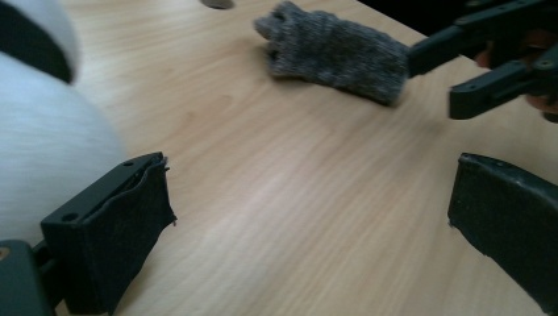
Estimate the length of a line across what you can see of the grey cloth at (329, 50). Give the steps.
Physical span ~ 6.6 cm
Edge pixels: (322, 83), (338, 18)
Span in pixels = sqrt((338 - 322)**2 + (83 - 18)**2) = 67 px
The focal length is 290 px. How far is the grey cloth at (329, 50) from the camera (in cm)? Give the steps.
Depth = focal length * physical span / span in pixels = 290 * 6.6 / 67 = 28.6 cm
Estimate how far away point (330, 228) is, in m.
0.202
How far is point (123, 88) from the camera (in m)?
0.250
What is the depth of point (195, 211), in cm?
18.9
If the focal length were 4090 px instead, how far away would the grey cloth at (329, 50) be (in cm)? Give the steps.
Depth = focal length * physical span / span in pixels = 4090 * 6.6 / 67 = 402.9 cm
